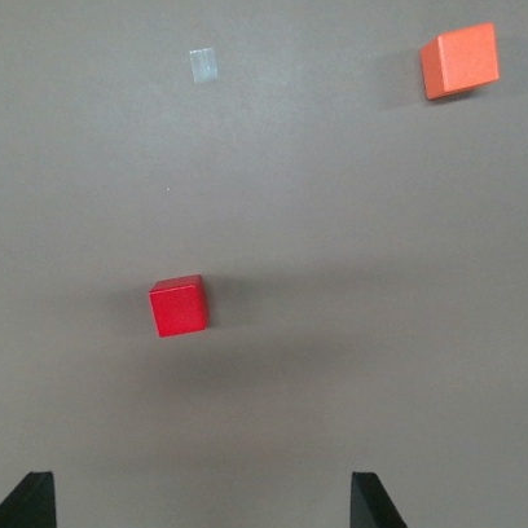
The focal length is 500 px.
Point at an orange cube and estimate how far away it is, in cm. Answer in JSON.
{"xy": [461, 60], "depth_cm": 44.4}
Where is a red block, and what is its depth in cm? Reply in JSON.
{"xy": [177, 307], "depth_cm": 49.5}
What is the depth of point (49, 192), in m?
0.518
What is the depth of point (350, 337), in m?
0.552
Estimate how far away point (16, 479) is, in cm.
60.2
